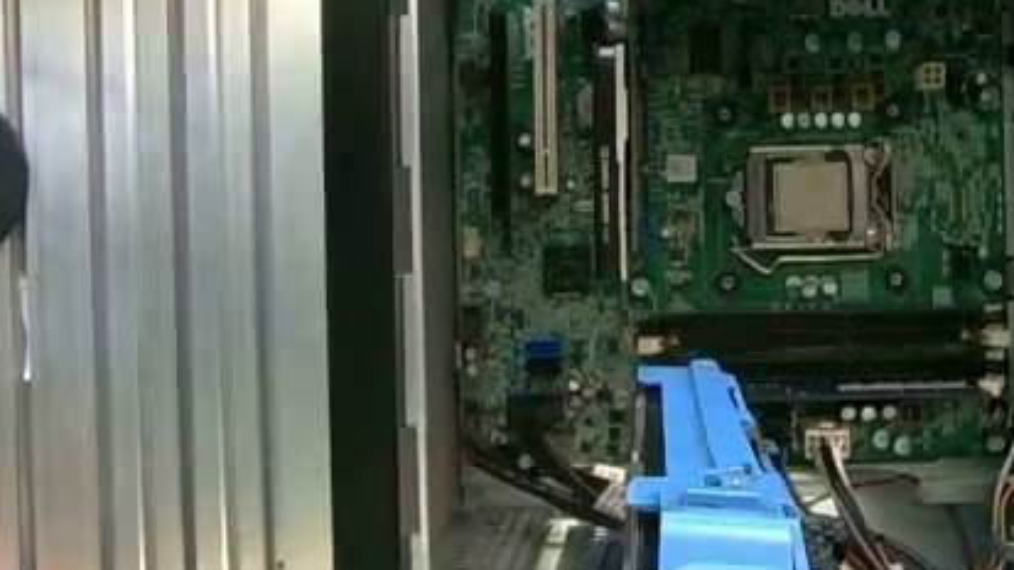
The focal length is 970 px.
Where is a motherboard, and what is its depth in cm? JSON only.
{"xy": [737, 165], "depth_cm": 43.3}
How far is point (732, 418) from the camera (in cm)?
19.7
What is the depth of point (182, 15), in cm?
45.8
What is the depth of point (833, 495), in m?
0.39
